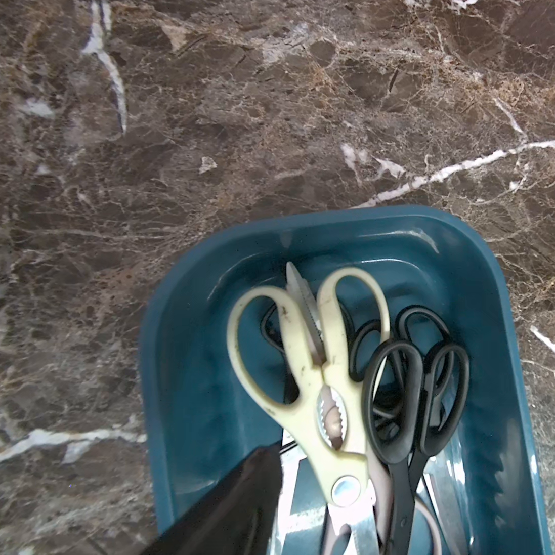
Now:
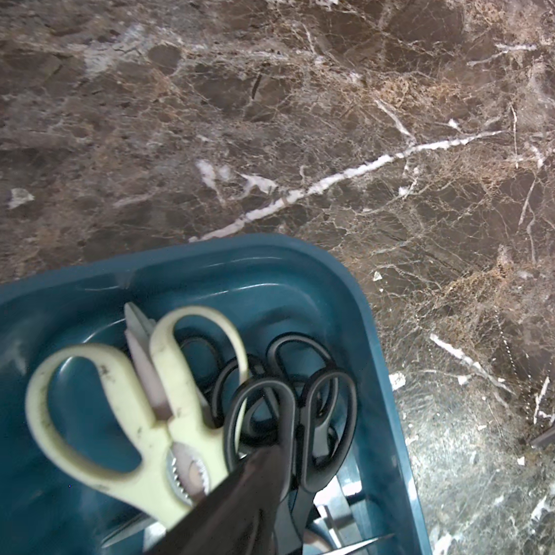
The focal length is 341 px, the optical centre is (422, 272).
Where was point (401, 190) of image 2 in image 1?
[512, 185]
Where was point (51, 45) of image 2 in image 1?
[239, 38]
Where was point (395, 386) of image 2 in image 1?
hidden
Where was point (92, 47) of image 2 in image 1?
[268, 41]
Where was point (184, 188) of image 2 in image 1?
[330, 167]
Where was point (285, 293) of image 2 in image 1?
[407, 269]
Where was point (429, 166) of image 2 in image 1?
[539, 164]
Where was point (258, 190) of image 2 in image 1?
[389, 174]
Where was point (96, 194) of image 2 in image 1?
[262, 166]
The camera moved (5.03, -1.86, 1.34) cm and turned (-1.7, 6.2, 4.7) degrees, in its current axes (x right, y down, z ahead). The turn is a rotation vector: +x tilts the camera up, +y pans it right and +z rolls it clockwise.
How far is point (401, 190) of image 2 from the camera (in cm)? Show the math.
Same point in image 1: (512, 185)
Lens distortion: small, but non-square pixels can throw off triangulation
Estimated depth ≈ 25.3 cm
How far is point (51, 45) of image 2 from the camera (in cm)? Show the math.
Same point in image 1: (239, 38)
Lens distortion: small, but non-square pixels can throw off triangulation
Estimated depth ≈ 18.1 cm
